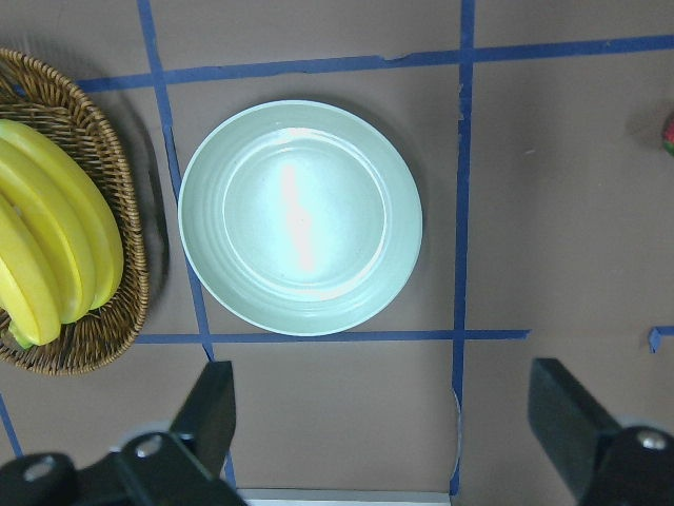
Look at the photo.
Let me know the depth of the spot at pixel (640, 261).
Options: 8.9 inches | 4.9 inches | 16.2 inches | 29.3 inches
16.2 inches

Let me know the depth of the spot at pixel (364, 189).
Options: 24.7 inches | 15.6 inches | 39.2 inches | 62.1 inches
15.6 inches

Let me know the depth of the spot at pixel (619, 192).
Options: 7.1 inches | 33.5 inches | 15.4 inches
15.4 inches

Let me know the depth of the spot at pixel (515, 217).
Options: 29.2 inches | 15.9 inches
15.9 inches

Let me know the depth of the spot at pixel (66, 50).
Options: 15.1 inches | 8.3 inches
15.1 inches

